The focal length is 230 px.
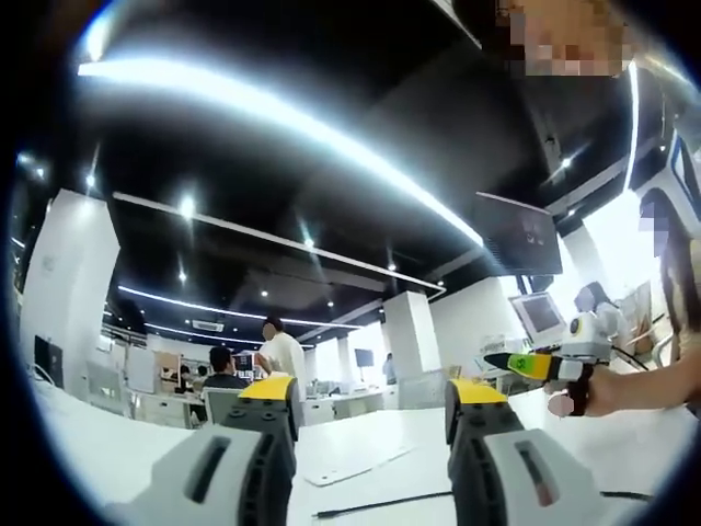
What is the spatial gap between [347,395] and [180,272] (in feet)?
11.609

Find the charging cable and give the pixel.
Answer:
[382, 504]

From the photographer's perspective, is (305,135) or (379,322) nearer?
(305,135)

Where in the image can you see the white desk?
[110,449]

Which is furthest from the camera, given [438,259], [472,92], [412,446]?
[438,259]

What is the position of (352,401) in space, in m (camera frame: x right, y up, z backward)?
(-0.203, -1.618, -2.533)

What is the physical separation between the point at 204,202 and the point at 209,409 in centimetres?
224.5

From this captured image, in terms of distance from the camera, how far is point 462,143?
2.066 m

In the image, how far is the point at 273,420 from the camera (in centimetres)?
6.6

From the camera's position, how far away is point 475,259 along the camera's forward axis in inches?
162.53

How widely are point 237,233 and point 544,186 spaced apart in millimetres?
4582

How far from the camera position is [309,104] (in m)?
1.562

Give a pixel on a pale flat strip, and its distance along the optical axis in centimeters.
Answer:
(351, 469), 33.9 centimeters

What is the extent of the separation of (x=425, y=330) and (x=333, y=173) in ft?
10.346

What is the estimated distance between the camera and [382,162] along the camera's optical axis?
179.2 cm

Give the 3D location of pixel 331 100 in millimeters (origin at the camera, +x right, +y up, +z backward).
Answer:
(-320, 1465, -1566)

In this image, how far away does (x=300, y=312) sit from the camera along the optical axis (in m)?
5.210

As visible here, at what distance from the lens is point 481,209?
0.824 metres

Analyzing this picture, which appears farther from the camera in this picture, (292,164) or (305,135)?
(292,164)

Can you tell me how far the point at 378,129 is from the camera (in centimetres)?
189.5
